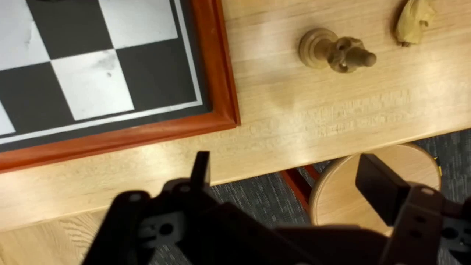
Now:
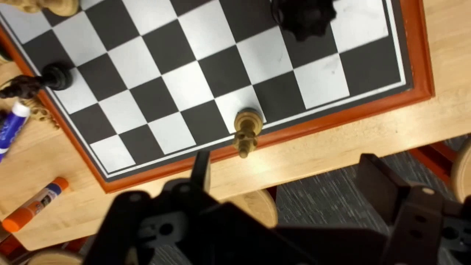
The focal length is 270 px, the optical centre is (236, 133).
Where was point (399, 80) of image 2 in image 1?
[194, 99]
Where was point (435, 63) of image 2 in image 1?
[243, 85]
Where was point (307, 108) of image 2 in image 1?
[76, 119]
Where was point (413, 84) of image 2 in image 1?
[212, 107]
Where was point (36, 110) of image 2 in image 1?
out of view
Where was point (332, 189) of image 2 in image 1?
hidden
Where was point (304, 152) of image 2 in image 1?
[91, 179]
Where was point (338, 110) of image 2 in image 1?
[123, 127]
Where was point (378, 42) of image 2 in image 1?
[165, 44]
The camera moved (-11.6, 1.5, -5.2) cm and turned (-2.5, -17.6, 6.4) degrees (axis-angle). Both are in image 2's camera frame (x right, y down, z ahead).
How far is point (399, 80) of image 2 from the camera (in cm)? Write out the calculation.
Match in image 1: (194, 99)
Lens distortion: small
Without the rotation = (194, 99) rotated by (2.5, 17.6, -6.4) degrees = (273, 87)
Parallax in x = 273 - 399 = -126 px
Pixels from centre = 273 - 236 = 37 px
Depth = (focal length * move right - pixels from centre * move ahead) / parallax = (270 * (-11.6) - 37 * (-5.2)) / (-126) = (-3132 - (-192.4)) / (-126) = -2939.6 / (-126) = 23.3 cm
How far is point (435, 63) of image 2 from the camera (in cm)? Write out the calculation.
Match in image 1: (243, 85)
Lens distortion: small
Without the rotation = (243, 85) rotated by (2.5, 17.6, -6.4) degrees = (323, 64)
Parallax in x = 323 - 435 = -112 px
Pixels from centre = 323 - 236 = 87 px
Depth = (focal length * move right - pixels from centre * move ahead) / parallax = (270 * (-11.6) - 87 * (-5.2)) / (-112) = (-3132 - (-452.4)) / (-112) = -2679.6 / (-112) = 23.9 cm
